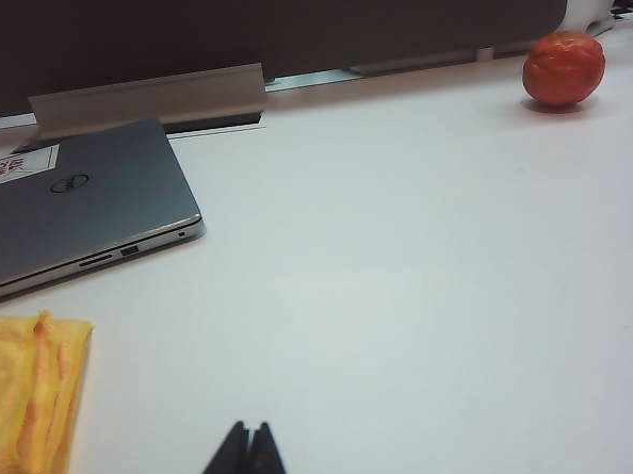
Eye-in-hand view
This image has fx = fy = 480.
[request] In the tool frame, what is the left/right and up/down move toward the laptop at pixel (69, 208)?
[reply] 22.0 centimeters to the left and 12.7 centimeters down
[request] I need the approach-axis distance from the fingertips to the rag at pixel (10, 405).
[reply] 11.9 centimeters
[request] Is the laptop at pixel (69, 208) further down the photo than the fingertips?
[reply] no
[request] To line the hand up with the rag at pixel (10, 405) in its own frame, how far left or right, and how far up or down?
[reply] 15.2 centimeters to the left and 12.8 centimeters down
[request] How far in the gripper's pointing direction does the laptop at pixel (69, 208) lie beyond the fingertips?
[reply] 35.8 centimeters
